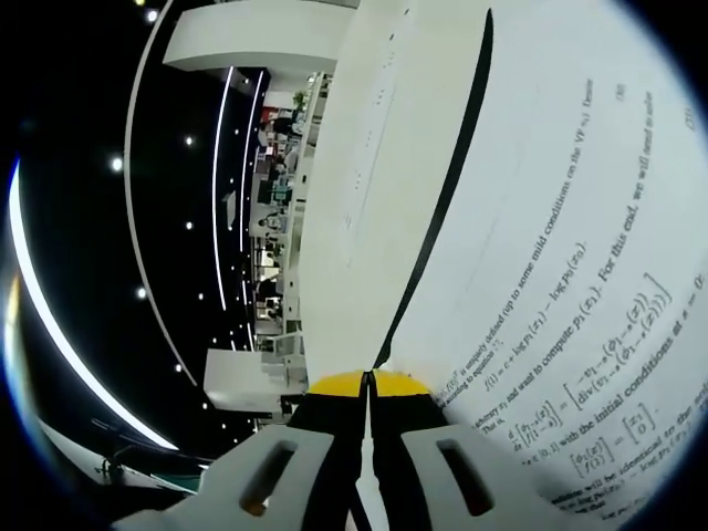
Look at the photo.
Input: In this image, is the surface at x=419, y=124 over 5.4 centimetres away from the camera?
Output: Yes.
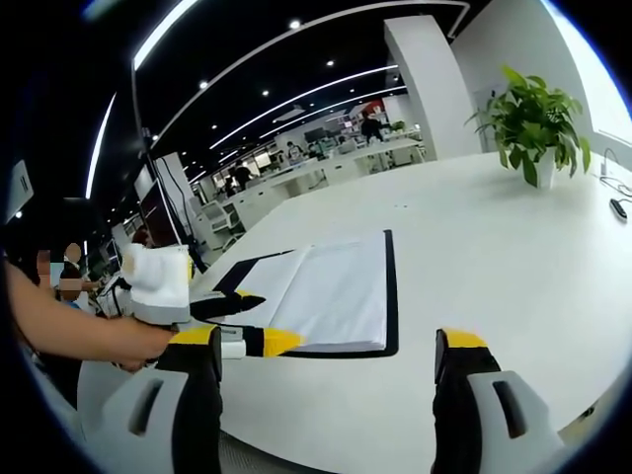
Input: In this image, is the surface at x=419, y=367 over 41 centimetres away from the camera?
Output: No.
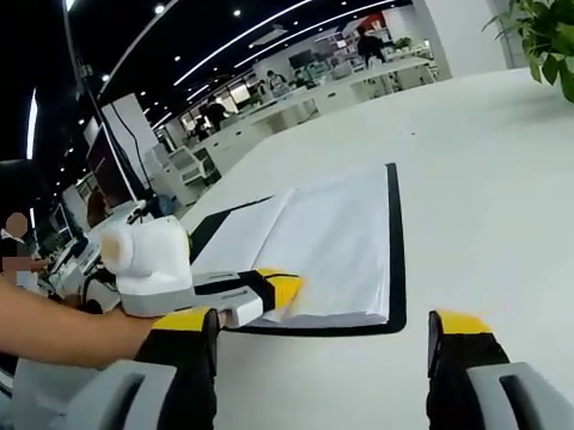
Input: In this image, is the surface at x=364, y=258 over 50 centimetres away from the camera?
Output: No.
